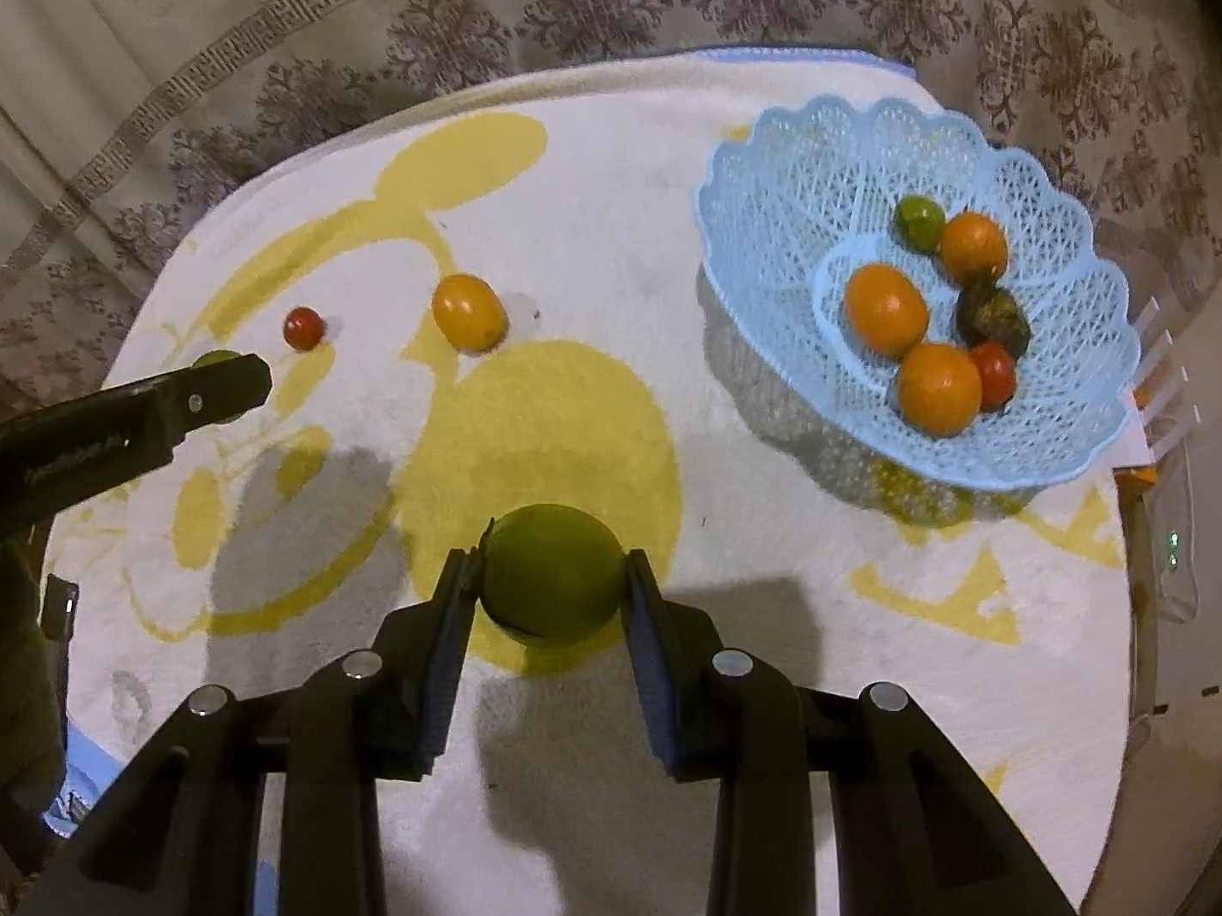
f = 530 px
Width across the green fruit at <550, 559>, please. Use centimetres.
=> 3.0 centimetres
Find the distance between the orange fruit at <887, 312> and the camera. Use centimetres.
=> 17.7 centimetres
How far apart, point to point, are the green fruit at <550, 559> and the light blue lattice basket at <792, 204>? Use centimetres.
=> 22.3 centimetres
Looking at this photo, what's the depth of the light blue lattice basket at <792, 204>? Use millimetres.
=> 224 millimetres
